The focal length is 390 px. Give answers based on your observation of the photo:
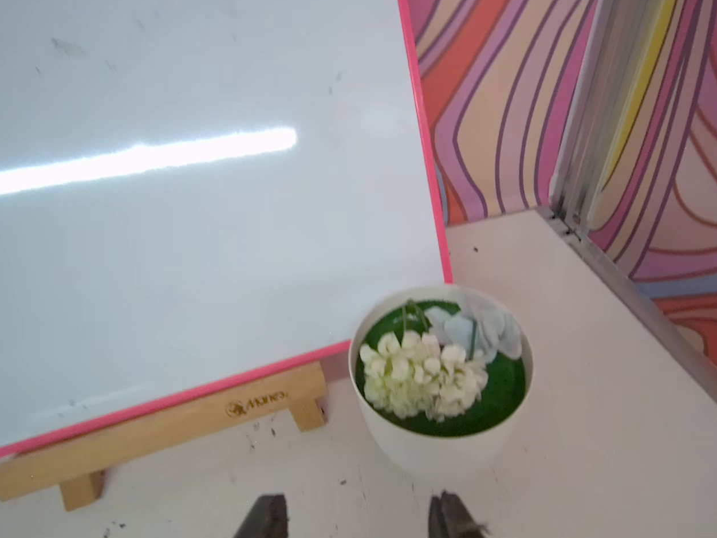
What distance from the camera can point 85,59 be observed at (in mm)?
214

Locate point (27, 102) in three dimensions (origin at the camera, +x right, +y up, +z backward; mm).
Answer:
(-173, 80, -211)

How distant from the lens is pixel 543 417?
261 mm

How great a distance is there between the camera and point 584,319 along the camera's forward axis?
1.060ft

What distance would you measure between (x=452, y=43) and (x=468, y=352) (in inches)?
10.63

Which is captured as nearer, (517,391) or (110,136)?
(517,391)

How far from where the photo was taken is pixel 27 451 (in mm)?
222

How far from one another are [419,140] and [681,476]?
10.09 inches

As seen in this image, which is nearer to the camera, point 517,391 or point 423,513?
point 517,391

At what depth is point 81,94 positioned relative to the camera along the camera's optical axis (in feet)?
0.706

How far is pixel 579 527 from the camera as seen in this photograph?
0.210m

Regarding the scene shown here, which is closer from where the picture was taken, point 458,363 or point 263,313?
point 458,363

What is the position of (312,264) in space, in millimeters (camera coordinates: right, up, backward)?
(-30, 2, -250)

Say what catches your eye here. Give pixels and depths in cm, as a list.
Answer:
- small white flower pot (430, 444): 17.9 cm

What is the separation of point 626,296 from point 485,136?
0.650 feet

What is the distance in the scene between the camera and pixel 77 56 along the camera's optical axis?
213 millimetres

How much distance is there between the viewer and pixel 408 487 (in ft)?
0.769

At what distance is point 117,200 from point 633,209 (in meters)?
0.443
